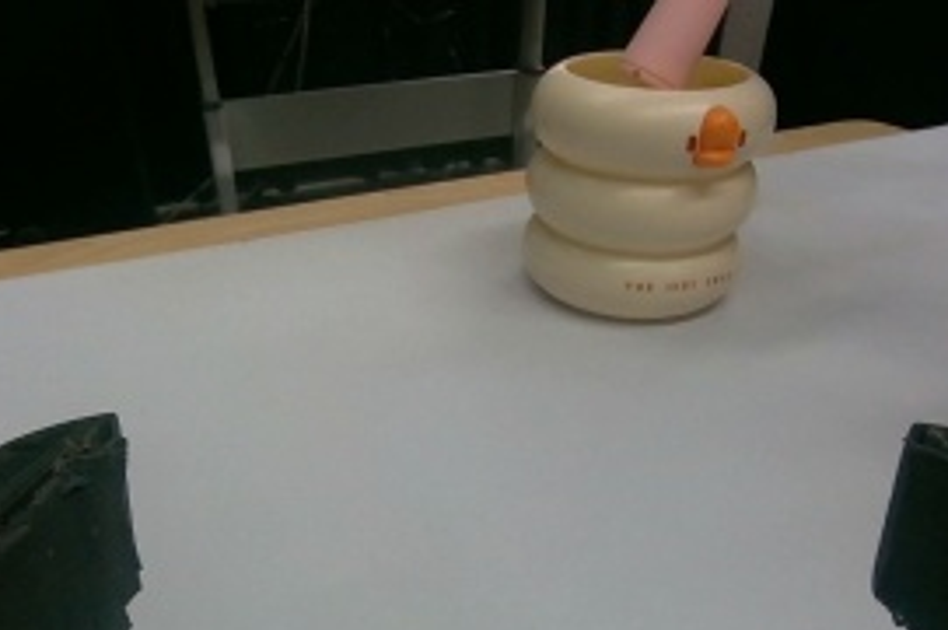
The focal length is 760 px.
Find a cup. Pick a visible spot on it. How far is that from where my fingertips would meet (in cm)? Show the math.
Where the fingertips would meet: at (498, 471), depth ≈ 11.4 cm
Cup: at (641, 180), depth ≈ 30.8 cm
Forward = object depth − fingertip depth = 30.8 − 11.4 = 19.4 cm
Right of the fingertips ≈ 7.5 cm
Down from the fingertips ≈ -10.5 cm
Distance = √(forward² + right² + down²) = √(19.4² + 7.5² + (-10.5)²) = 23.3 cm
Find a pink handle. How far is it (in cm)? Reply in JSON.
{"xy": [666, 43], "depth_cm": 28.9}
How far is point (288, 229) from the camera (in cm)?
48.9
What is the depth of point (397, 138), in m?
1.845
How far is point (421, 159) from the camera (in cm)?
191.7
